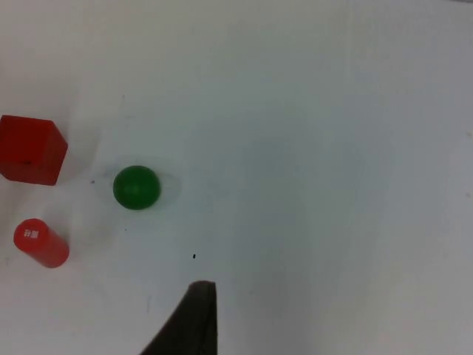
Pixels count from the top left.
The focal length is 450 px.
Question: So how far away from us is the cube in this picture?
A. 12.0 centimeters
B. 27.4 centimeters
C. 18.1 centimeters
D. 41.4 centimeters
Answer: D.

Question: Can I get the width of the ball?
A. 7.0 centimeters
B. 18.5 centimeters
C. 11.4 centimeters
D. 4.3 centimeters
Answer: D.

